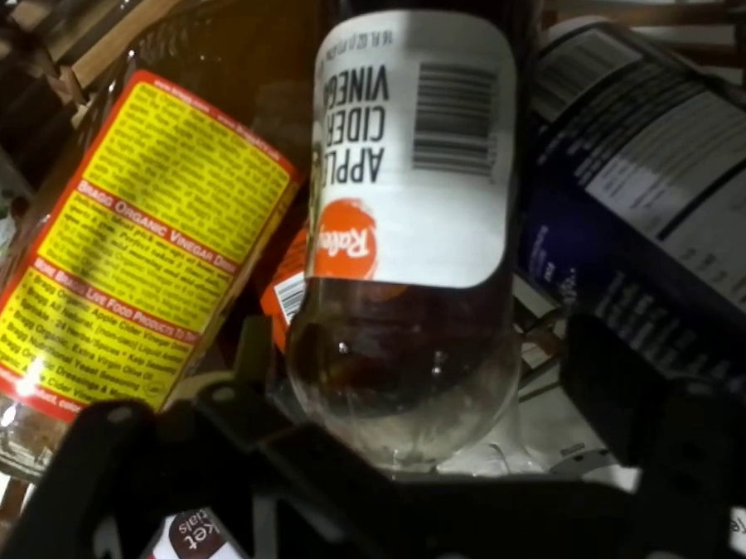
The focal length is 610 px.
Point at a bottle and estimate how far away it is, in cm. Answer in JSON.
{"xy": [403, 346], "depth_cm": 14.0}
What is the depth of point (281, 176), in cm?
18.0
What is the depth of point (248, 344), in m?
0.139
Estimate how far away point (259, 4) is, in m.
0.184
